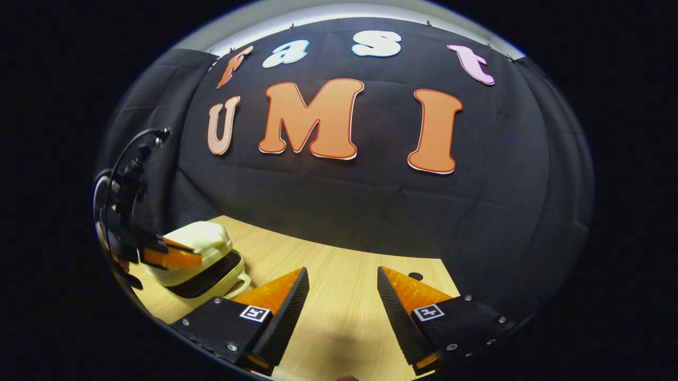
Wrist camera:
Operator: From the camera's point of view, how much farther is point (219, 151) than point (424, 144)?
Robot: The offset in depth of point (219, 151) relative to point (424, 144) is 17.3 cm.
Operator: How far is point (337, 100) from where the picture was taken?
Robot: Along the camera's viewing axis, point (337, 100) is 44.3 cm out.
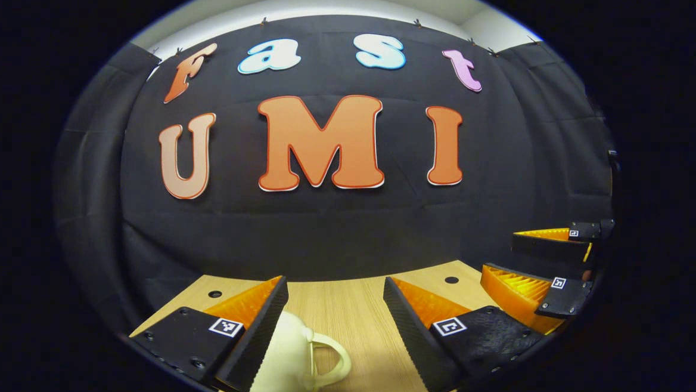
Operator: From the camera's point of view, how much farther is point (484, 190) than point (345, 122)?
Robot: The offset in depth of point (484, 190) relative to point (345, 122) is 10.6 cm.
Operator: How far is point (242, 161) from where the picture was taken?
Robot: Along the camera's viewing axis, point (242, 161) is 56.5 cm out.
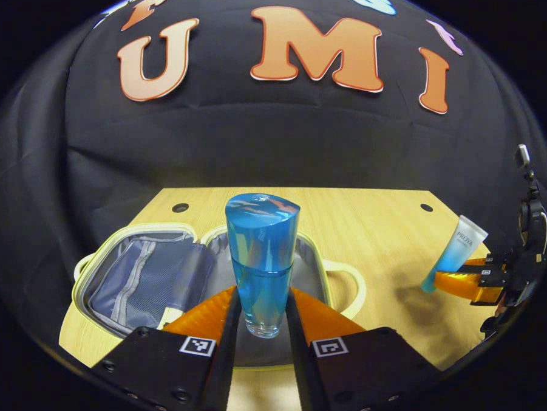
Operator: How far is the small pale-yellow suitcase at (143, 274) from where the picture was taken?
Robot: Along the camera's viewing axis, the small pale-yellow suitcase at (143, 274) is 31.5 cm out.
